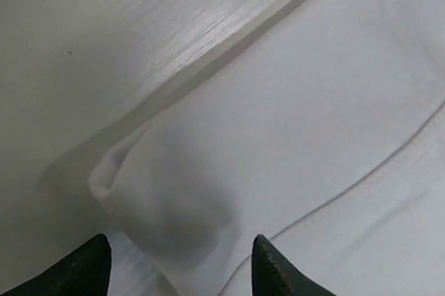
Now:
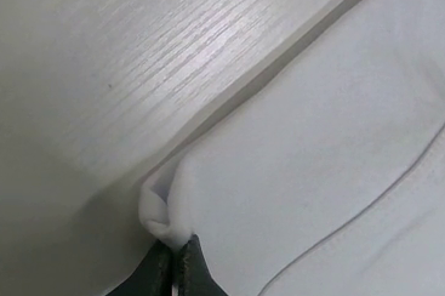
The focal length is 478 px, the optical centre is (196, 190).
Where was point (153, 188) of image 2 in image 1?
[113, 156]
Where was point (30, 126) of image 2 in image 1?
out of view
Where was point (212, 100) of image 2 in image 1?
[182, 70]
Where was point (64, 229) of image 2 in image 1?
[27, 192]
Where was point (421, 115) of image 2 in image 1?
[421, 97]
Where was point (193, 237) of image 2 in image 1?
moved
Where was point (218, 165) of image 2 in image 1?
[189, 137]
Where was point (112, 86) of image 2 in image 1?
[73, 53]
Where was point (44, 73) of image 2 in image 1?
[1, 37]
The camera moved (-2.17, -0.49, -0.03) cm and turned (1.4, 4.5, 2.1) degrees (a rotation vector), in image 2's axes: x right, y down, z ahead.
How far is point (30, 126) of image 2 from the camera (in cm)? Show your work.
Match in image 1: out of view, so can't triangulate
Depth by eye ≈ 11.5 cm
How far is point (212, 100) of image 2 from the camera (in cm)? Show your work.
Match in image 1: (182, 70)
Lens distortion: small
Corrected for the turn = (182, 70) rotated by (-1.4, -4.5, -2.1) degrees = (140, 83)
Disparity in x = 140 − 212 = -72 px
Pixels from centre = 140 − 196 = -56 px
Depth = (focal length × move right − pixels from centre × move ahead) / disparity = (478 × (-2.17) − (-56) × (-0.03)) / (-72) = (-1037.26 − 1.68) / (-72) = -1038.94 / (-72) = 14.4 cm
